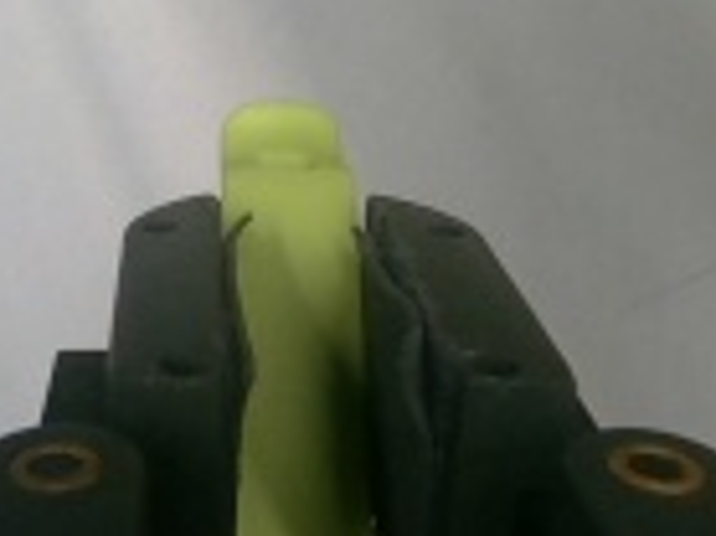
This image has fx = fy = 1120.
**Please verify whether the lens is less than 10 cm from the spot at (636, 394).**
nope

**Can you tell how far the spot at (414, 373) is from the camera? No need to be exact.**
8 cm

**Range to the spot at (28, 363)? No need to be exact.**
29 cm

